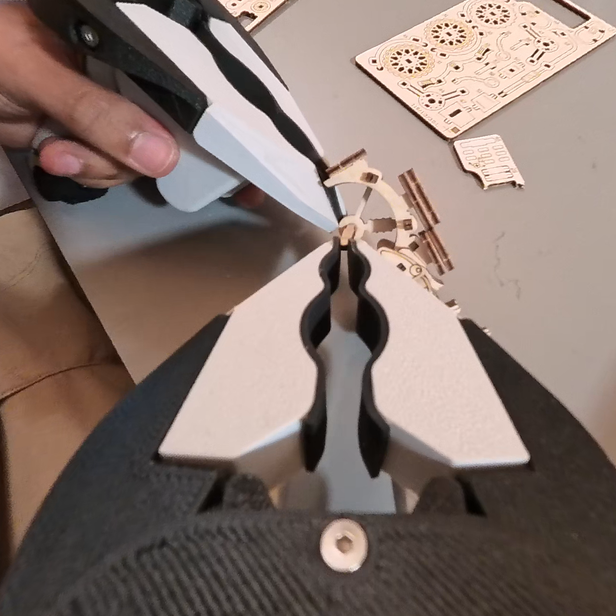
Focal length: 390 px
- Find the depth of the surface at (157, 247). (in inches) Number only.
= 8
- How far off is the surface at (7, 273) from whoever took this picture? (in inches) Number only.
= 11
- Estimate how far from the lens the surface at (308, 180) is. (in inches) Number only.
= 6
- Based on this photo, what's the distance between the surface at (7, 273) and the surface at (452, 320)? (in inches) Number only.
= 12
